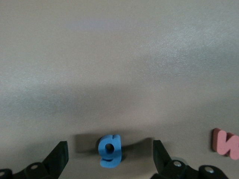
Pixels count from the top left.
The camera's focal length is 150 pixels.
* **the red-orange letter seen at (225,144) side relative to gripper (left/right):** right
